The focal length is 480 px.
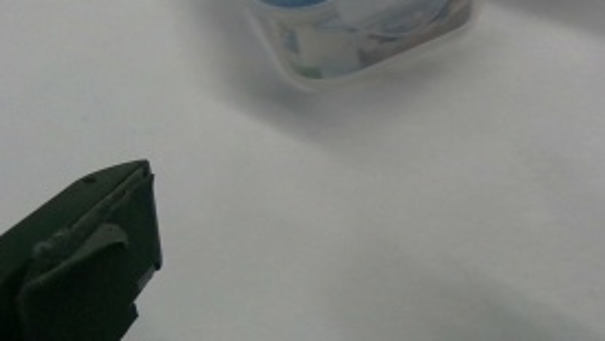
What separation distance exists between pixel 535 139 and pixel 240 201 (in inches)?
3.85

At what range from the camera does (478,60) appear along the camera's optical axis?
17.0 centimetres

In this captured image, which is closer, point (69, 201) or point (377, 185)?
point (69, 201)

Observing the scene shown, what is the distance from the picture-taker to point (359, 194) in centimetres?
15.1

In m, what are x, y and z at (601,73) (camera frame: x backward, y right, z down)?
(-0.156, 0.105, -0.034)

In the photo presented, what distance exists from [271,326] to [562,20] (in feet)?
0.500

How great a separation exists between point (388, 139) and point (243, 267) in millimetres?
62

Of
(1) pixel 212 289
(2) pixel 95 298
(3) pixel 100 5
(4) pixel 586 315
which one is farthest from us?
(3) pixel 100 5

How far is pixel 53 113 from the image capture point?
0.195 metres

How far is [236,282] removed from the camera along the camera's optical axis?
14.4 cm

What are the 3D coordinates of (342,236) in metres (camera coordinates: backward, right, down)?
(-0.145, 0.012, 0.020)

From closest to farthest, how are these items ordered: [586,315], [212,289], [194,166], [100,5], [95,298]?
[95,298] < [586,315] < [212,289] < [194,166] < [100,5]

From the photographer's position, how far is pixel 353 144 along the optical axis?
162mm

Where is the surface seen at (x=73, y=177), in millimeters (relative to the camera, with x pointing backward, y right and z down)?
(-176, -80, 2)

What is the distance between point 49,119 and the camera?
0.194 m

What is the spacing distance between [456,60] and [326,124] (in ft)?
0.180

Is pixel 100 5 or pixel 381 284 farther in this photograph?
pixel 100 5

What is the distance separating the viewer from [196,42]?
0.667ft

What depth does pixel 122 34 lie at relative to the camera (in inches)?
8.44

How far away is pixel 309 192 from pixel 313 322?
0.133 feet

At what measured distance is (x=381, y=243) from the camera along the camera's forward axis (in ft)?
0.463

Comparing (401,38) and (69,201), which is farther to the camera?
(401,38)

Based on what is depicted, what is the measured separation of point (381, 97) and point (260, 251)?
69 mm
